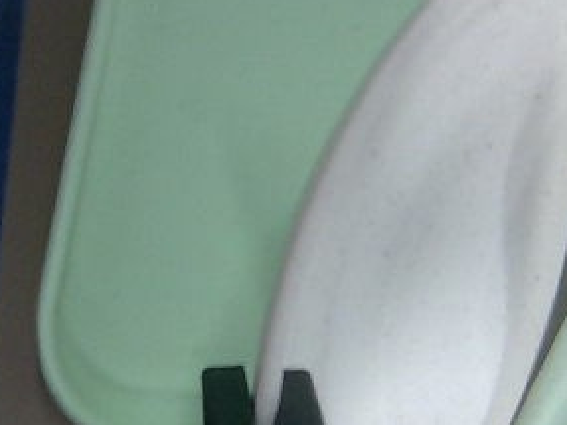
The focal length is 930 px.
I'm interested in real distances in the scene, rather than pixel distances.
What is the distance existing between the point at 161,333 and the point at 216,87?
63mm

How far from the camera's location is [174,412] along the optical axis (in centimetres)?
23.2

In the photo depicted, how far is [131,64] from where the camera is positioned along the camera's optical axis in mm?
212

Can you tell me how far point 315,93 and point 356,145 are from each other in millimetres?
79

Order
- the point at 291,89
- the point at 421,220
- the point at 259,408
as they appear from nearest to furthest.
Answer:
the point at 259,408 → the point at 421,220 → the point at 291,89

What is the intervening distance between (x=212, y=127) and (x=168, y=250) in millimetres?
32

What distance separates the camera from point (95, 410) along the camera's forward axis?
0.218 m

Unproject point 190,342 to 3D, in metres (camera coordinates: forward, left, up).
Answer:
(0.235, 0.024, -0.033)

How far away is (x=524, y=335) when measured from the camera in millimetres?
191

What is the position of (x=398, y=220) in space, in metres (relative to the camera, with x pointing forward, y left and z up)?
(0.173, -0.021, -0.001)

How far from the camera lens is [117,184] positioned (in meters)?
0.217

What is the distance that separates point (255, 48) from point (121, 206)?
51mm

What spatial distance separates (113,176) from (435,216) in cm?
7.9

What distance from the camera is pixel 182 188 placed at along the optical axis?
8.87 inches

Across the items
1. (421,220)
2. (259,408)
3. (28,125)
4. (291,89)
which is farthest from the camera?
(291,89)

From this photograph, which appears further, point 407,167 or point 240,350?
point 240,350

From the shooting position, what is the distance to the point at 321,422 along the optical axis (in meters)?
0.137

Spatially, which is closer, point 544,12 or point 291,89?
point 544,12

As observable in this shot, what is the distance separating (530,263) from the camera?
0.188 meters

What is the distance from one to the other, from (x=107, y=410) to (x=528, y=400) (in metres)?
0.096

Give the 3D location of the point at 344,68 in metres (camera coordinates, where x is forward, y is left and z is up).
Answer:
(0.239, -0.015, 0.037)

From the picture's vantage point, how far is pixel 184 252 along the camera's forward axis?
229 mm

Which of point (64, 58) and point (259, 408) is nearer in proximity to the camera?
point (259, 408)
